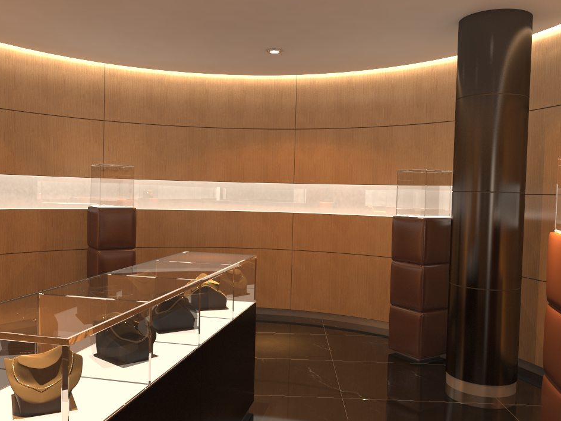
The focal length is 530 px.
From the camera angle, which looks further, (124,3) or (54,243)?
(54,243)

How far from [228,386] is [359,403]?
1.38 m

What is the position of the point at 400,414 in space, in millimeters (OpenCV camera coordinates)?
(946, 1605, 4152)

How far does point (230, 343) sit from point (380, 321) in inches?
148

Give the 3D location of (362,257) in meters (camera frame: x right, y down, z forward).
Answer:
(1.08, 0.61, 6.93)

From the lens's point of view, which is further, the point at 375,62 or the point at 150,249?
the point at 150,249

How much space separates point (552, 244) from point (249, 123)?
4.64 metres

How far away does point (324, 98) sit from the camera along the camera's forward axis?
7.11 meters

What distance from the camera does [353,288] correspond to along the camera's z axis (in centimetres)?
700

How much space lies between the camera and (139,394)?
223cm

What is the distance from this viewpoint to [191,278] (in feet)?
9.73

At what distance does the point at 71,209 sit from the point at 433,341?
15.1 ft

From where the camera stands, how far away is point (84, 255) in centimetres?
673

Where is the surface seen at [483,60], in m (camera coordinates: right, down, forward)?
(1.73, -1.28, 4.53)

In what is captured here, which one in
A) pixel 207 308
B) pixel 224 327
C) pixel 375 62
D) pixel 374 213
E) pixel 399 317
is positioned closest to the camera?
pixel 207 308

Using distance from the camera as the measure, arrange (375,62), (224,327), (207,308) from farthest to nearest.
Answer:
1. (375,62)
2. (224,327)
3. (207,308)

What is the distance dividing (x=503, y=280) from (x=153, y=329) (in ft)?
10.9

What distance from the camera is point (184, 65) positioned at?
6686 mm

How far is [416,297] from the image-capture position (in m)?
5.48

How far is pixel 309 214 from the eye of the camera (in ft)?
23.7

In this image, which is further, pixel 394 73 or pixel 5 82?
pixel 394 73

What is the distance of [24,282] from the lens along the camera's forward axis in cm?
625

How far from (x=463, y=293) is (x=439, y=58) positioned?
288cm
